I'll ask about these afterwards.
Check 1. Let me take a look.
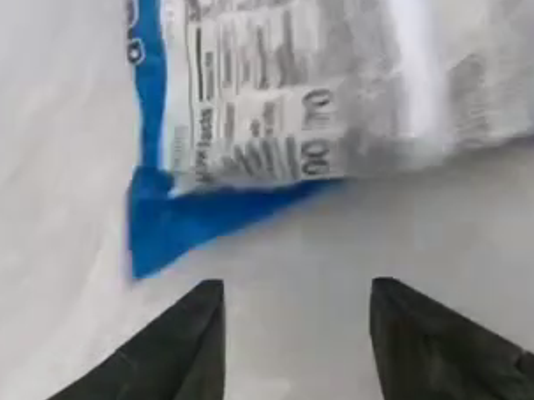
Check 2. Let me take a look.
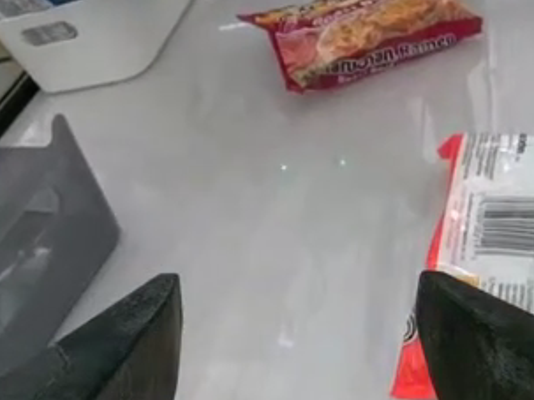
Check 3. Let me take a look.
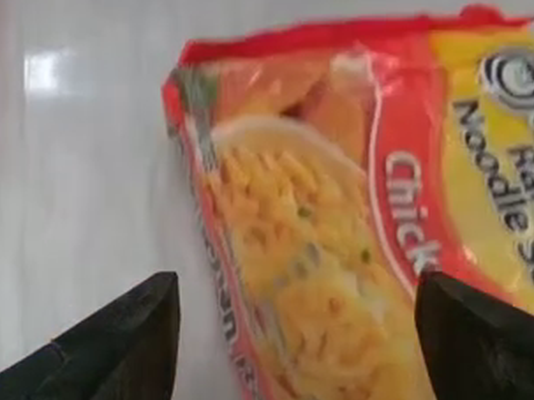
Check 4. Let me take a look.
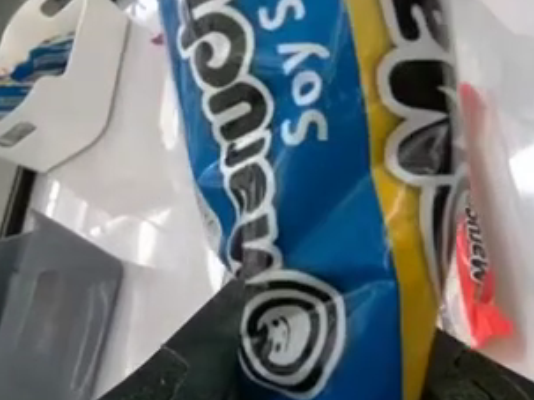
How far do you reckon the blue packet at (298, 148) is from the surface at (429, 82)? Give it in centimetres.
1.6 cm
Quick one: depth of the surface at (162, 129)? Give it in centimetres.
49.0 cm
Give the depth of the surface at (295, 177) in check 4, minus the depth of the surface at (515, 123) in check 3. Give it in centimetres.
-9.4 cm
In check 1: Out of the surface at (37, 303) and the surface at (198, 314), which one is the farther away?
The surface at (37, 303)
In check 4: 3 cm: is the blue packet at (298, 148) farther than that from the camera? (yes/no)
Yes
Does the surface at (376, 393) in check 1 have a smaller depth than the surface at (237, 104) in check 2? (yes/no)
Yes
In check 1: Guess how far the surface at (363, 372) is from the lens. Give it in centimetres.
15.5 cm
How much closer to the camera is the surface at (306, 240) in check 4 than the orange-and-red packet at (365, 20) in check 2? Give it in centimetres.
31.3 cm
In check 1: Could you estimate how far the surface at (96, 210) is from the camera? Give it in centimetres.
16.7 cm
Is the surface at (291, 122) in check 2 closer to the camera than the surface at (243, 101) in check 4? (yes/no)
No
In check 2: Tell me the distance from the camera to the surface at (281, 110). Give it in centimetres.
39.8 cm
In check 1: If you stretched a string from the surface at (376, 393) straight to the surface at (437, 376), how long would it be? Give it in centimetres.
8.3 cm
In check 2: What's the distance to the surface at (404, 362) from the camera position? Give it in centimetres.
21.2 cm
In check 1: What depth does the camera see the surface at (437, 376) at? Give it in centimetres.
7.7 cm
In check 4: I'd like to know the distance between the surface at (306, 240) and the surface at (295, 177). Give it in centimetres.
0.7 cm
